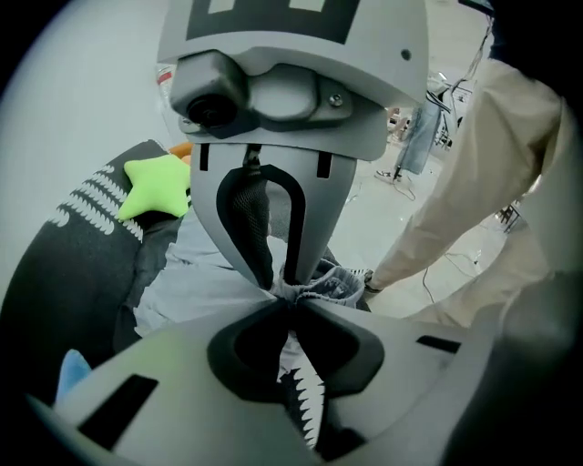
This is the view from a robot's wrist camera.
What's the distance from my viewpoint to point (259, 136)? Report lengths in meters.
0.07 meters

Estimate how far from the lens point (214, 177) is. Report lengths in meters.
0.09 meters

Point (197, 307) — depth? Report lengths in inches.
8 inches

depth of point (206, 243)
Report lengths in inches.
13 inches

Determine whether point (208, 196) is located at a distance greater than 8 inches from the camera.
nope

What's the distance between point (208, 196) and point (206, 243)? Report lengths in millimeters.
279 millimeters

